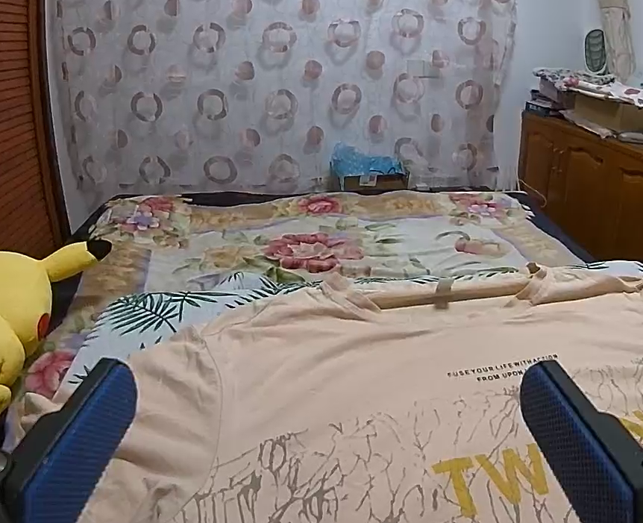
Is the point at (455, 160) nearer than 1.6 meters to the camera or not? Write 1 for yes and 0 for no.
0

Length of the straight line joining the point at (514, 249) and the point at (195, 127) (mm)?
1540 millimeters

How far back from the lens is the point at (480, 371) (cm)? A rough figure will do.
36 centimeters

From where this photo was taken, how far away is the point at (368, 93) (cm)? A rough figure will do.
209 centimeters

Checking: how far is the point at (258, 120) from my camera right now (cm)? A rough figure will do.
209 centimeters

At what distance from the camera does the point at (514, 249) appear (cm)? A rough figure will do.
122 centimeters

